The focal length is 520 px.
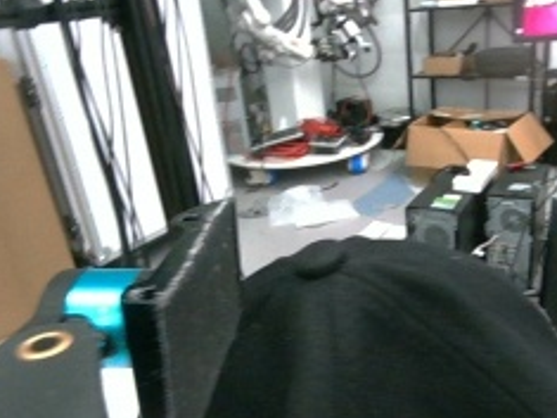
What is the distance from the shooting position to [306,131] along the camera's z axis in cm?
301.1

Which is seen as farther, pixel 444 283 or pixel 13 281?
pixel 13 281

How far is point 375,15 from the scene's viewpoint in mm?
3233

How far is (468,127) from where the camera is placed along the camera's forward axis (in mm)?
2558

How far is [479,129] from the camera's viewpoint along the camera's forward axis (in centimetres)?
247.9

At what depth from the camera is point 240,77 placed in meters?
3.043

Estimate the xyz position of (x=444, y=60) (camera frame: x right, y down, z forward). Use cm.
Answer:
(98.3, -87.7, 295.9)

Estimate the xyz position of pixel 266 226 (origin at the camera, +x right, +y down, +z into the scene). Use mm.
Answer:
(-48, 84, 2450)

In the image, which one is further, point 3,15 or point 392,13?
point 392,13

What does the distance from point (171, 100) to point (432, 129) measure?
5.305ft

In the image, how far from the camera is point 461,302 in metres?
0.140

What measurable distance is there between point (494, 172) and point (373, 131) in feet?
4.938

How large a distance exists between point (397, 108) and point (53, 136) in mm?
2201

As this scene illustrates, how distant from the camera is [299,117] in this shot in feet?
10.082

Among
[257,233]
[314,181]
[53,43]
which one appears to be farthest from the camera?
[314,181]

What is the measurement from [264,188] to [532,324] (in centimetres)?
278.7

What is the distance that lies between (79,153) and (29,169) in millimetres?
166

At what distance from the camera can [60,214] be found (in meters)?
1.957

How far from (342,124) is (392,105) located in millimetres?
456

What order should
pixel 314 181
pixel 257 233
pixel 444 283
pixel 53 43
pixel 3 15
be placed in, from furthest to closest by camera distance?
1. pixel 314 181
2. pixel 257 233
3. pixel 53 43
4. pixel 3 15
5. pixel 444 283

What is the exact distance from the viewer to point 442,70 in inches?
117.08

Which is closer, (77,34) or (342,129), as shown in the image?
(77,34)

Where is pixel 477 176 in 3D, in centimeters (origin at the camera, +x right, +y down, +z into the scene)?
(64.8, -10.4, 161.3)
